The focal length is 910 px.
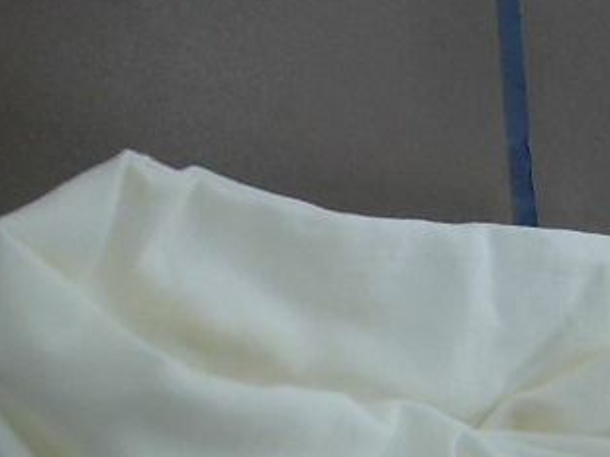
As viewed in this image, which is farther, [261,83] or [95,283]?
[261,83]

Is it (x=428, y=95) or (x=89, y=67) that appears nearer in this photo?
(x=89, y=67)

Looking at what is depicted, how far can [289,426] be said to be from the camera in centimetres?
20.5

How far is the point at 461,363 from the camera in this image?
24.9 centimetres

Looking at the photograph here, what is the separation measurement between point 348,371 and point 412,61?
0.349 feet

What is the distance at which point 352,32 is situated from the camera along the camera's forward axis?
10.88 inches

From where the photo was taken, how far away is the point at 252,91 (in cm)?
25.2

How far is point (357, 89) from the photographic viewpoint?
0.893 feet

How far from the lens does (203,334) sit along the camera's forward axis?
0.21m

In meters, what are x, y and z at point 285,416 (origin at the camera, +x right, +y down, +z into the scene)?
(-0.004, 0.043, 0.205)

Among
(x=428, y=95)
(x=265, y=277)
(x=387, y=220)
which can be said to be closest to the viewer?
(x=265, y=277)

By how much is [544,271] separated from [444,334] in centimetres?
4.3

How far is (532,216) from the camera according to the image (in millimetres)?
298

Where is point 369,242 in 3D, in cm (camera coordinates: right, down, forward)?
(1.7, 0.4, 23.8)

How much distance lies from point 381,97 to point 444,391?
90 mm

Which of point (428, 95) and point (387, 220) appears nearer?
point (387, 220)

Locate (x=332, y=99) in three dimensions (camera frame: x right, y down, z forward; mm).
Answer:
(8, -37, 267)

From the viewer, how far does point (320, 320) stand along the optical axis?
0.23 m

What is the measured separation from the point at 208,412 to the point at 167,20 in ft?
0.35

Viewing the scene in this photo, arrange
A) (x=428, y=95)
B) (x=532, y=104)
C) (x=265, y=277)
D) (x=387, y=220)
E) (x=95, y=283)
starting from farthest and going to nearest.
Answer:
(x=532, y=104) → (x=428, y=95) → (x=387, y=220) → (x=265, y=277) → (x=95, y=283)

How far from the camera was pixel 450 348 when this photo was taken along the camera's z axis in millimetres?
247

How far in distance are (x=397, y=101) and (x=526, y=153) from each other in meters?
0.05

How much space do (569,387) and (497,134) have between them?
8.3 cm
